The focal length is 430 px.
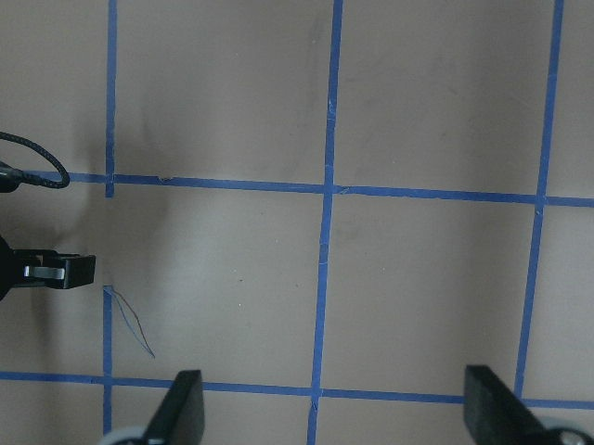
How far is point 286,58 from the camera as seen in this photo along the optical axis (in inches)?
18.50

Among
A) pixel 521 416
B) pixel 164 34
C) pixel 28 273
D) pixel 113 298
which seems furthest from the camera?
pixel 113 298

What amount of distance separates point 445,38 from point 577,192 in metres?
0.227

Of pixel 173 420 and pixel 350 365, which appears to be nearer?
pixel 173 420

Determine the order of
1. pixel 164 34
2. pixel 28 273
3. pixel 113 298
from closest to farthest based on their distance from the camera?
pixel 28 273
pixel 164 34
pixel 113 298

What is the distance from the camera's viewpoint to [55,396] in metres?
0.515

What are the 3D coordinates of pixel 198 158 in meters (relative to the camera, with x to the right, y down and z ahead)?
(-0.113, -0.072, 0.483)

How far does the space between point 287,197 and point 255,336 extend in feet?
0.545

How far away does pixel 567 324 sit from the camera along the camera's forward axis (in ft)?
1.645

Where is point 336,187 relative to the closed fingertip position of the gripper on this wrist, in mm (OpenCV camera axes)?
(30, -97, 325)

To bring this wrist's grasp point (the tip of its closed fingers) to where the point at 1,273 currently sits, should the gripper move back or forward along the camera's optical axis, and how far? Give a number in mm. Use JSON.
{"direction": "forward", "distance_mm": 186}

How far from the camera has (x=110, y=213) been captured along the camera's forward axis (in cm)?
49.0

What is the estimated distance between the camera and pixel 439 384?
51.0 cm

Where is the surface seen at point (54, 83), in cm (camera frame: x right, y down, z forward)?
(-27.0, -15.3, 47.4)

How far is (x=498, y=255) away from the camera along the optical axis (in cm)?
49.3

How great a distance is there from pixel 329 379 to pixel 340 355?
0.032 metres

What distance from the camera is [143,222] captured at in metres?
0.491

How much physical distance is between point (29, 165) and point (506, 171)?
53.5 cm

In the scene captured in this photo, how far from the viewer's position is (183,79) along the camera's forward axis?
0.473 meters

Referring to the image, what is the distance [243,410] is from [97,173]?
0.323 m

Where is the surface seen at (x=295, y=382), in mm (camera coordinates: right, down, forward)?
(-4, 189, 511)

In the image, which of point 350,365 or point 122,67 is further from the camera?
point 350,365

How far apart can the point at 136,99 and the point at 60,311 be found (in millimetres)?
262

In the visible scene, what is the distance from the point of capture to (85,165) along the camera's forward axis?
0.484 m

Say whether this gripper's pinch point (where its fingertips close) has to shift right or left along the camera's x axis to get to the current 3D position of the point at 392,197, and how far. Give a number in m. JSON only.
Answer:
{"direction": "right", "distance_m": 0.093}

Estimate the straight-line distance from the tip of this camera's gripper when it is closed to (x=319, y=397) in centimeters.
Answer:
38.4
